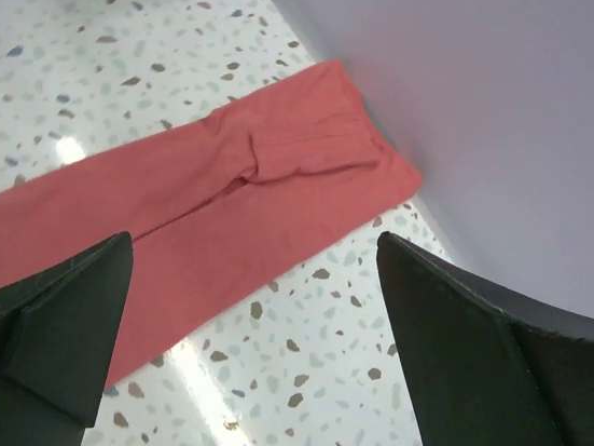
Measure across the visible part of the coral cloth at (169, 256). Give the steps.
True span ≈ 24.0 cm
Opposite edges: (126, 145), (197, 326)
Span in pixels = √((197 - 126)² + (326 - 145)²) = 194 px
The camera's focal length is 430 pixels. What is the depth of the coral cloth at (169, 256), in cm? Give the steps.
Depth = focal length × true span / span in pixels = 430 × 24.0 / 194 = 53.2 cm
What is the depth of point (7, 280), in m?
0.45
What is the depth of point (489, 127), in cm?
52.3
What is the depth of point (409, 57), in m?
0.57
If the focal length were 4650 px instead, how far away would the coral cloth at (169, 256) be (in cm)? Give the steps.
Depth = focal length × true span / span in pixels = 4650 × 24.0 / 194 = 575.3 cm
